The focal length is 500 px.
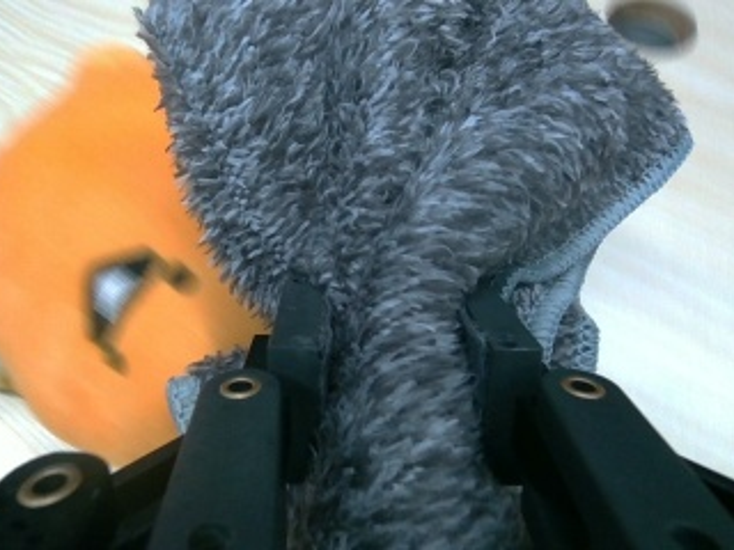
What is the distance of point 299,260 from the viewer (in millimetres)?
91

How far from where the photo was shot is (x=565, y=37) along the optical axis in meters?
0.098

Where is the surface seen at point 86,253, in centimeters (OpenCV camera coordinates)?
(-7.9, -0.6, 13.6)

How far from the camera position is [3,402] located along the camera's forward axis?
0.673ft

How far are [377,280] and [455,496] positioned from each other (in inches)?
1.41

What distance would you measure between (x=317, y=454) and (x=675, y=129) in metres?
0.094

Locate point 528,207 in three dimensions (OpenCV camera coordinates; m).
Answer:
(0.028, -0.012, 0.089)

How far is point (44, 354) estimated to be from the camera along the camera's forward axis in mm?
135

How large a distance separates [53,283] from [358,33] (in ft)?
0.353

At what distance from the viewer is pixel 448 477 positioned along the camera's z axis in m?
0.073

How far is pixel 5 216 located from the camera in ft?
0.461

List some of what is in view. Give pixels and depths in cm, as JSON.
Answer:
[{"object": "blurred orange toy", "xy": [72, 276], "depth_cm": 13.5}, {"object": "grey cloth", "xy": [407, 173], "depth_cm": 9.1}]

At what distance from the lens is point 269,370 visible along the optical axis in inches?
2.91

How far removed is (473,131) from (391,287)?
33 mm

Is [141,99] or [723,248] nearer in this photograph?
[141,99]

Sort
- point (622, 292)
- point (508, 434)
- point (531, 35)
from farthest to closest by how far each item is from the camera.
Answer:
1. point (622, 292)
2. point (531, 35)
3. point (508, 434)

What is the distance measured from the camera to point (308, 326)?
0.078 metres

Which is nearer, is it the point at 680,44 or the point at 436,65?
the point at 436,65
